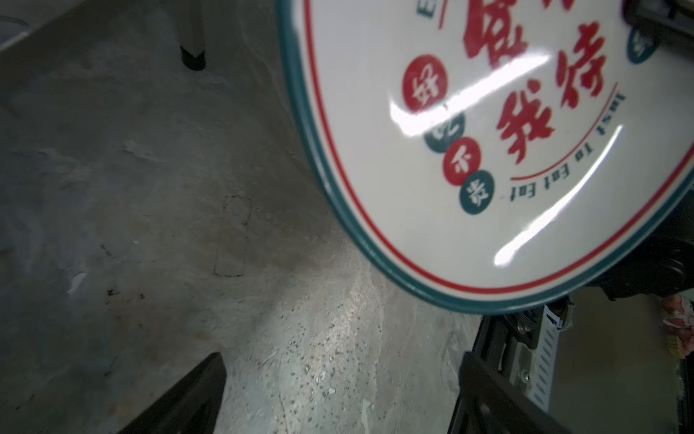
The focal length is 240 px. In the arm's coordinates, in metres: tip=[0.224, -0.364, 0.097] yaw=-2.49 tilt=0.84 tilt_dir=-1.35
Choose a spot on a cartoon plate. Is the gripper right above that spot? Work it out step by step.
Cartoon plate: pixel (495, 122)
Spot straight below the gripper: (285, 333)
Gap right in the image ≈ 0.042 m
Gap up in the image ≈ 0.081 m
Image right, in the arm's axes = (cos(yaw), sin(yaw)) = (cos(-2.49), sin(-2.49)) = (-0.795, -0.606)
Image up, in the arm's axes = (-sin(yaw), cos(yaw)) = (0.606, -0.795)
Move = gap right × image right + gap up × image up = 0.042 × (-0.795, -0.606) + 0.081 × (0.606, -0.795) = (0.016, -0.090) m
New position = tip + move = (0.224, -0.364) + (0.016, -0.090) = (0.240, -0.454) m
Length of the move = √(0.016² + (-0.090)²) = 0.091 m
Lined up (within 0.02 m)? 0.091 ≥ 0.02, so no
